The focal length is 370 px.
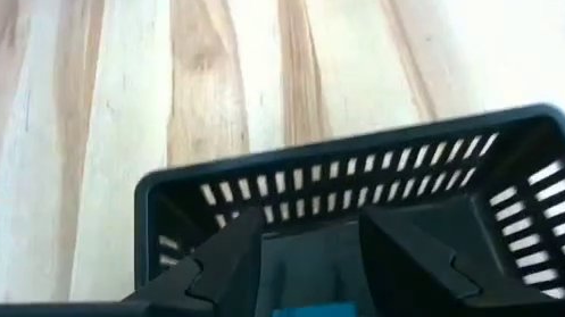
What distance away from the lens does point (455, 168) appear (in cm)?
15.3

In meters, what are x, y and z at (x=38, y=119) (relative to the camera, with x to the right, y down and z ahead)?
(-0.137, -0.022, 0.207)

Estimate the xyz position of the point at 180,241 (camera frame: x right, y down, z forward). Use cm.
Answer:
(-3.9, 3.2, 14.2)

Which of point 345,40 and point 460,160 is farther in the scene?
point 345,40

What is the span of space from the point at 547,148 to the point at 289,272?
0.367ft

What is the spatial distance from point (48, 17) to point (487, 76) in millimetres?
274

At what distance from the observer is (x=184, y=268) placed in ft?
0.225

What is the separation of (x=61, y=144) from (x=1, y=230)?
50 millimetres

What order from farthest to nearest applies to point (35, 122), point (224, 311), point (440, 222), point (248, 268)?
point (35, 122), point (440, 222), point (248, 268), point (224, 311)

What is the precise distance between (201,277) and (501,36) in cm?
23.1

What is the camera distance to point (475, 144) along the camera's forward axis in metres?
0.140

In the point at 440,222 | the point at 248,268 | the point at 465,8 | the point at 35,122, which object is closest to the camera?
the point at 248,268

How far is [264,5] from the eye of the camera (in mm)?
240

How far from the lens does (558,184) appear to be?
0.149m

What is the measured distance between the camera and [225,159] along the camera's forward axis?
12.9cm

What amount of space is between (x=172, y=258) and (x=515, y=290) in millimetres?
109

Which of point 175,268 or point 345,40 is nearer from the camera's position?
point 175,268

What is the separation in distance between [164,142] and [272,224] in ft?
0.250

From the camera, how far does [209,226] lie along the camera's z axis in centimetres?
15.8

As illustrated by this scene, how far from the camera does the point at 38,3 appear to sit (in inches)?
9.84

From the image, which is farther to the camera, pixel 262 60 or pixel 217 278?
pixel 262 60

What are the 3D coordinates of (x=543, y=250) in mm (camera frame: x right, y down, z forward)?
(102, 36, 141)

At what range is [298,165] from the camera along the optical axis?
5.16 inches
